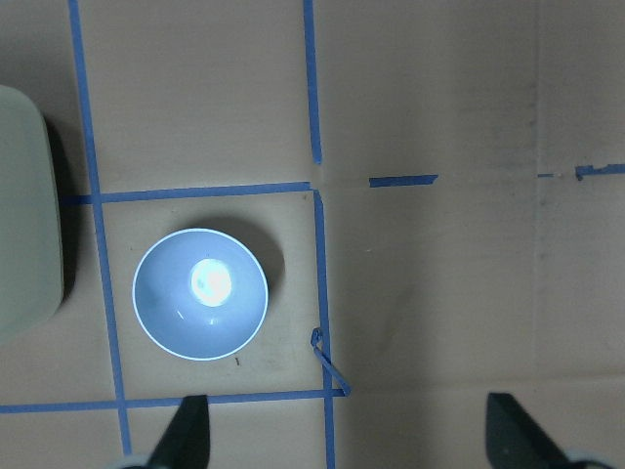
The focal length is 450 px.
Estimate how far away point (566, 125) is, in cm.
47.9
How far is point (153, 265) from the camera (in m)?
0.47
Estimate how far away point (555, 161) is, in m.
0.48
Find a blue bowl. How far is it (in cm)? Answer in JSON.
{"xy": [200, 293], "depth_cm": 50.5}
